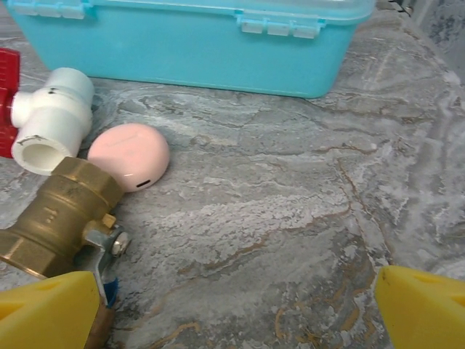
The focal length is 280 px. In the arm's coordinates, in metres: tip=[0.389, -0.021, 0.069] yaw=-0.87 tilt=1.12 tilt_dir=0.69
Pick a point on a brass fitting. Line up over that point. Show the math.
Brass fitting: pixel (67, 216)
Where the gripper would land: (235, 319)
Offset right in the picture ~ -0.079 m
Offset up in the picture ~ 0.038 m
Picture right, in the arm's axes = (cos(yaw), sin(yaw)) = (cos(-0.87), sin(-0.87)) = (0.645, -0.764)
Picture up, in the arm's axes = (-sin(yaw), cos(yaw)) = (0.764, 0.645)
Move = offset right * picture right + offset up * picture up = -0.079 * (0.645, -0.764) + 0.038 * (0.764, 0.645) = (-0.022, 0.085) m
Target = tip + move = (0.389, -0.021) + (-0.022, 0.085) = (0.367, 0.064) m
Length of the move = sqrt((-0.022)**2 + 0.085**2) = 0.088 m
Lined up already (within 0.02 m)? 0.088 >= 0.02, so no
